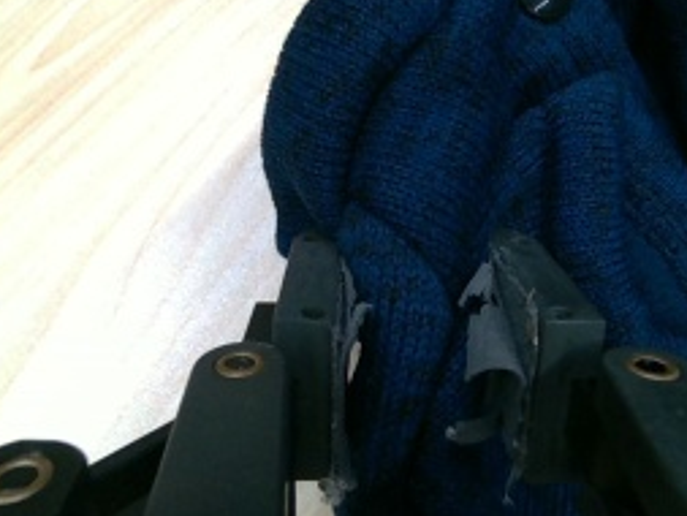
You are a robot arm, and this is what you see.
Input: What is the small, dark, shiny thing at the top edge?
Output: Probably a button
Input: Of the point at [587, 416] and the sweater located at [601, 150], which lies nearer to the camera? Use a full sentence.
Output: Of the point at [587, 416] and the sweater located at [601, 150], the shallower in depth is the point at [587, 416].
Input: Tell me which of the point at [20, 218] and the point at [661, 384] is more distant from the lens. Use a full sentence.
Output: Of the point at [20, 218] and the point at [661, 384], the more remote from the camera is the point at [20, 218].
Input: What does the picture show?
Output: A dark robot gripper with worn, peeling finger pads is positioned over a blue knitted garment on a light wood-grain surface.
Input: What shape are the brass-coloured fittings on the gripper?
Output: They are round, like rings.
